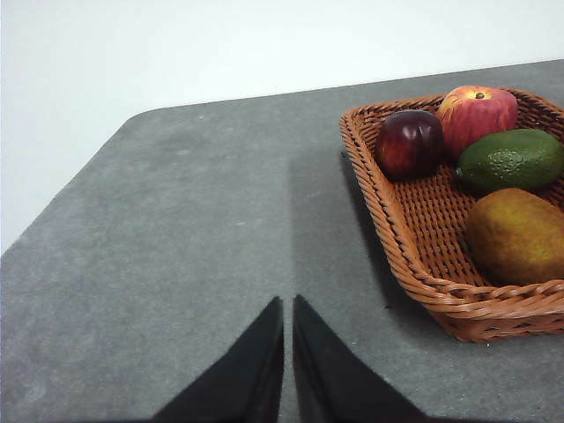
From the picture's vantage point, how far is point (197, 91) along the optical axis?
70.5 cm

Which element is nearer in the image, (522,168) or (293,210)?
(522,168)

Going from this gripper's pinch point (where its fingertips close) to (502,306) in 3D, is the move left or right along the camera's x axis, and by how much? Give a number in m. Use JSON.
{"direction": "right", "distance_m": 0.099}

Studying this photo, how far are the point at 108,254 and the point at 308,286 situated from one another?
18.7 centimetres

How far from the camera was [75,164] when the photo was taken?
0.772 meters

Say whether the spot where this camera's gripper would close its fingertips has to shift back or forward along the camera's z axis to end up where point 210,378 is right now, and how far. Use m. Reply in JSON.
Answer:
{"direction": "back", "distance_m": 0.044}

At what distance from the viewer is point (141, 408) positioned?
230 mm

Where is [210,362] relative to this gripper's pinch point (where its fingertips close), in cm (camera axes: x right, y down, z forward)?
(-5.0, 6.5, 12.8)

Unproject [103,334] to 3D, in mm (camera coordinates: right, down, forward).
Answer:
(-129, 86, 281)

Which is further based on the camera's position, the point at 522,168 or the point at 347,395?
the point at 522,168

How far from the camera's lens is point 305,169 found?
456mm

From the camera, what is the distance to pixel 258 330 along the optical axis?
99 millimetres

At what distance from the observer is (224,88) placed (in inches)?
27.72

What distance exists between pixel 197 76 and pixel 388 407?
2.293ft

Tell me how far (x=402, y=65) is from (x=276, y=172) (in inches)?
15.01

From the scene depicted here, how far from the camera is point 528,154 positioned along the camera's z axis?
1.023 ft

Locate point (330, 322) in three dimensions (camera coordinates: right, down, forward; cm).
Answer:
(2.7, 7.4, 26.6)

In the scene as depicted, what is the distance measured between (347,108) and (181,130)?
0.258 metres

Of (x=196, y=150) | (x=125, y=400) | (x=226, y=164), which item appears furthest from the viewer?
(x=196, y=150)

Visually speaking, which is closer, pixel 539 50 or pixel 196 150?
pixel 196 150

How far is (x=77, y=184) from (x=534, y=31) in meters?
0.749

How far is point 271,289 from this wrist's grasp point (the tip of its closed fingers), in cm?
17.9

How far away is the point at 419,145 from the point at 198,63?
0.464 meters

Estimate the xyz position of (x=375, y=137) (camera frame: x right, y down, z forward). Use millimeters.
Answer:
(91, -79, 419)

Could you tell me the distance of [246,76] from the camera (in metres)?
0.694

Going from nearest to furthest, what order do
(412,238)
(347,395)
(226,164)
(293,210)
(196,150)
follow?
(347,395), (412,238), (293,210), (226,164), (196,150)

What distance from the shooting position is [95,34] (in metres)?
0.652
